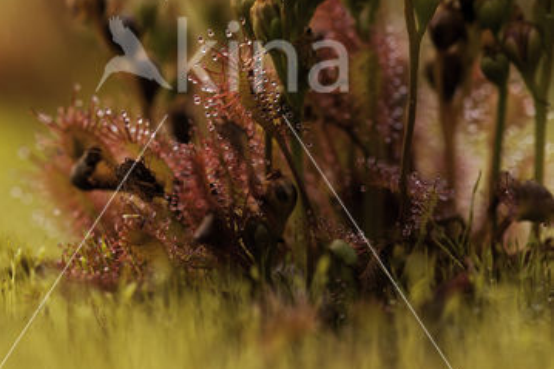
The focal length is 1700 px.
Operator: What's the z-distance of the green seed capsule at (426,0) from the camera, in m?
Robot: roughly 0.150 m
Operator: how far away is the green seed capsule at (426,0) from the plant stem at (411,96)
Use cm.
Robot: roughly 0.9 cm
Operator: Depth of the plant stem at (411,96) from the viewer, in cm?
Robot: roughly 15.2 cm
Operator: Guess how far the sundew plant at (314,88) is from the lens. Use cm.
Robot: roughly 16.6 cm
